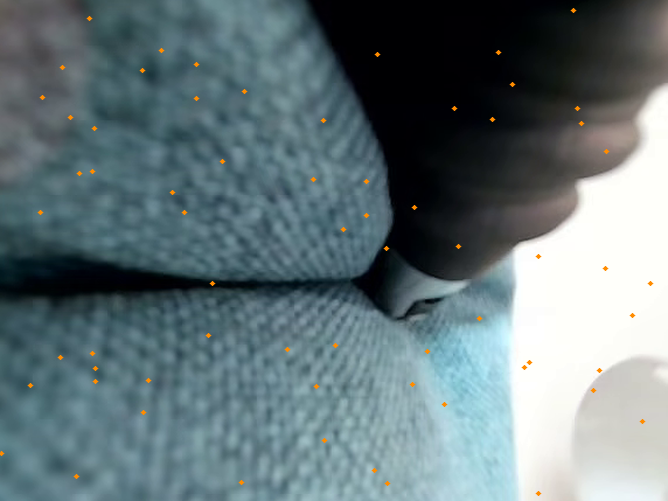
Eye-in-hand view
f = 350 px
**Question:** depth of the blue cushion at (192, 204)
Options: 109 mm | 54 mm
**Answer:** 54 mm

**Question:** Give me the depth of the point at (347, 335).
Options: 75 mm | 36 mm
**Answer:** 75 mm

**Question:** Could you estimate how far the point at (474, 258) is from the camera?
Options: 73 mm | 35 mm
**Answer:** 73 mm

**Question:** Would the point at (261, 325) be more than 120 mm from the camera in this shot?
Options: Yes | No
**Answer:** No

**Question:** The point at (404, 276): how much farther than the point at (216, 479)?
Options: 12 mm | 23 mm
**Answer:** 23 mm

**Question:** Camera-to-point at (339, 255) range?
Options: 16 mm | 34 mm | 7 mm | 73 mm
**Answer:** 73 mm

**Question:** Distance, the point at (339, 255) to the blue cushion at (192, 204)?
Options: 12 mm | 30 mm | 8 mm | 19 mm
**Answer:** 30 mm

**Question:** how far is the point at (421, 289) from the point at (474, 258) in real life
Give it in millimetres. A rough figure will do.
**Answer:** 13 mm.

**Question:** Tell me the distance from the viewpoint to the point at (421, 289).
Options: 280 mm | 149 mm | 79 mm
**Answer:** 79 mm

